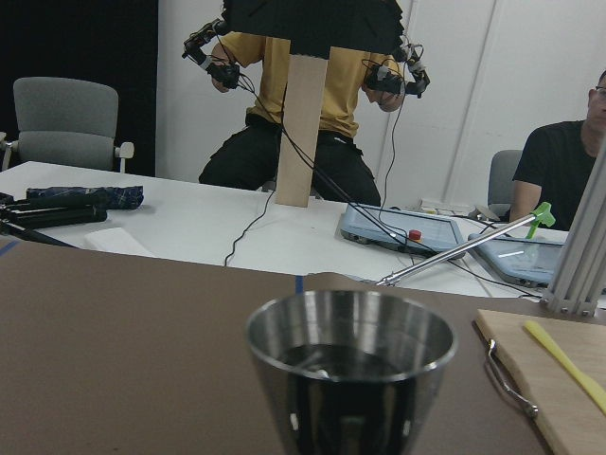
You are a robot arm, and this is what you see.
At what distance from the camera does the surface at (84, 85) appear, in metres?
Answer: From the viewpoint of this photo, the surface at (84, 85) is 2.063 metres away.
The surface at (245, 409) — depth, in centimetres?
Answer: The camera sees the surface at (245, 409) at a depth of 39.5 centimetres.
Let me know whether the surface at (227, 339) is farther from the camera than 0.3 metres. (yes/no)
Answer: Yes
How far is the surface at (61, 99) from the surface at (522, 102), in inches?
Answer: From the surface at (61, 99) to the surface at (522, 102) it is 93.6 inches.
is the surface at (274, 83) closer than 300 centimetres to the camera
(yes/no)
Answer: Yes
